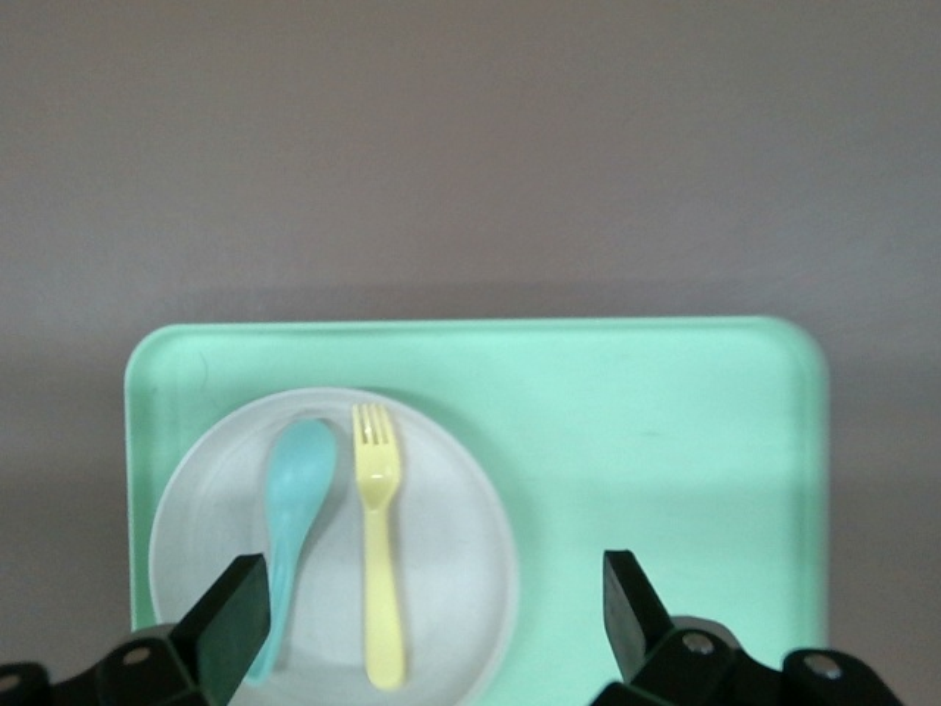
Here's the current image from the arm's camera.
Is the fork within a radius of 0.3 metres around the gripper fingertips? Answer yes or no.
Yes
Fingertips: closer than 0.077 metres to the tray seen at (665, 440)? Answer yes or no.
No
What's the forward offset of the teal spoon from the fingertips along the tool axis?
0.14 metres in the pointing direction.
side-to-side offset of the teal spoon from fingertips
That's 0.08 metres left.
